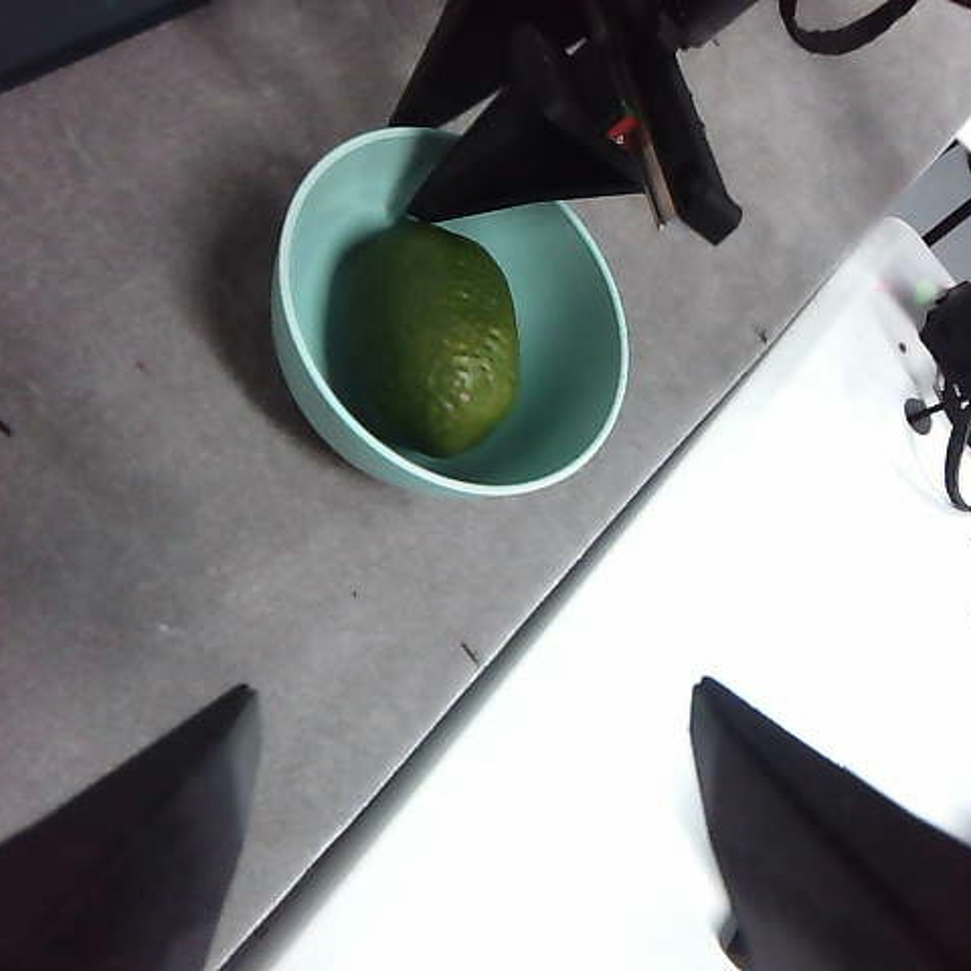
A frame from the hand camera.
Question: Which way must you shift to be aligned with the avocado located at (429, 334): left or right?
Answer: left

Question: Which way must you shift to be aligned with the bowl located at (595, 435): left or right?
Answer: right

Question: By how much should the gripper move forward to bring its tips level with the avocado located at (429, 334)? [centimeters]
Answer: 17 cm

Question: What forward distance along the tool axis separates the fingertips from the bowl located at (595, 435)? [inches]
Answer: 6 in

